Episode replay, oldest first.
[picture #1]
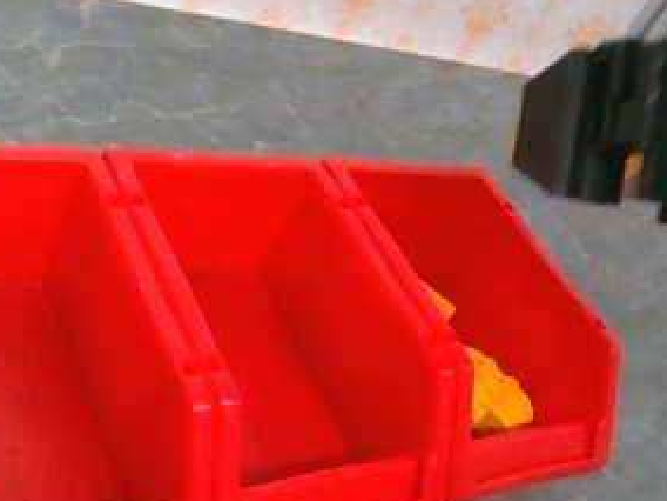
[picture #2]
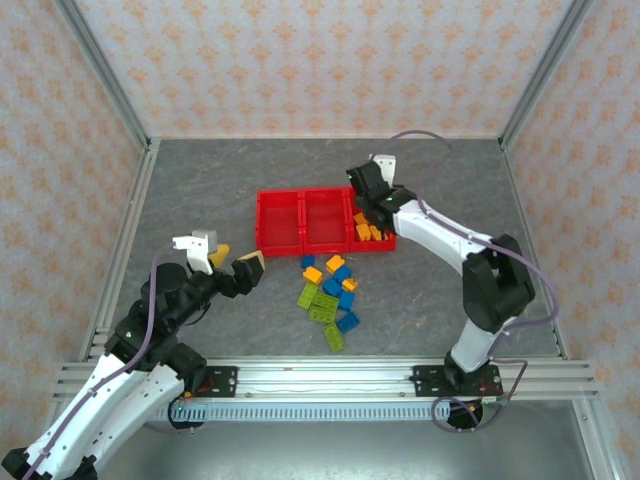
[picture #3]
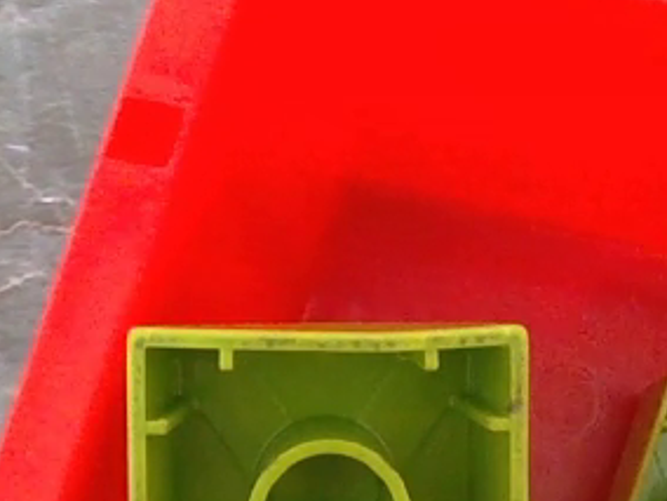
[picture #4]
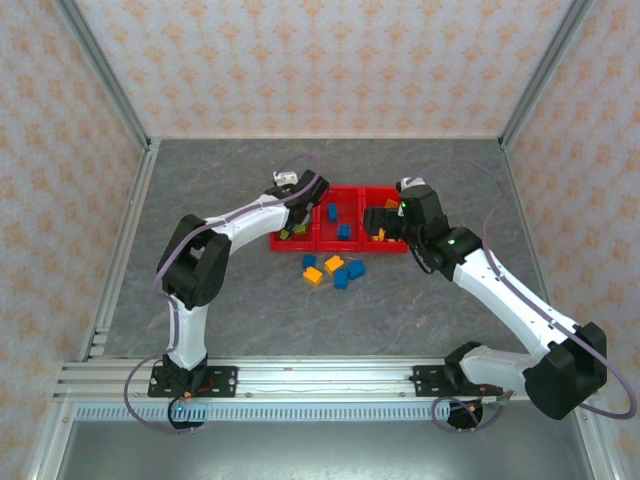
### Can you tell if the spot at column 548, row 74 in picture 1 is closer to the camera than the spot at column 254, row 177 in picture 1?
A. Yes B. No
A.

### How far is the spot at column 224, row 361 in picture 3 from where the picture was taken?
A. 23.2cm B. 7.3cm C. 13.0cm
B.

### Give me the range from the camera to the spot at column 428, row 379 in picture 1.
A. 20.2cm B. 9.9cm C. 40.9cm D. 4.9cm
C.

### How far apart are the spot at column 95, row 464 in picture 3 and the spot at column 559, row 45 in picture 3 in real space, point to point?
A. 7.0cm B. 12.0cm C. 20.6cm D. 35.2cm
A.

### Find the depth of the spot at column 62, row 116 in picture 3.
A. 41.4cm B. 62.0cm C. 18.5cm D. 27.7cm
C.

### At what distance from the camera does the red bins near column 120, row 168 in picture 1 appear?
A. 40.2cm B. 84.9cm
A.

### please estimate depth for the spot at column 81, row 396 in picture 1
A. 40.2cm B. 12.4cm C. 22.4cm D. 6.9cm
A.

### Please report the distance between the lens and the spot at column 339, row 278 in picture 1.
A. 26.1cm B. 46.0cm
B.

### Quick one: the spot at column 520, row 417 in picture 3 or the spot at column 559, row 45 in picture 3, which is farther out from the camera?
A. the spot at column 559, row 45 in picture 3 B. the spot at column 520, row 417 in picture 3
A.

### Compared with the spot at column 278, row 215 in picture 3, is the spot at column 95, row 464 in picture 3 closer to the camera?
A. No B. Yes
B.

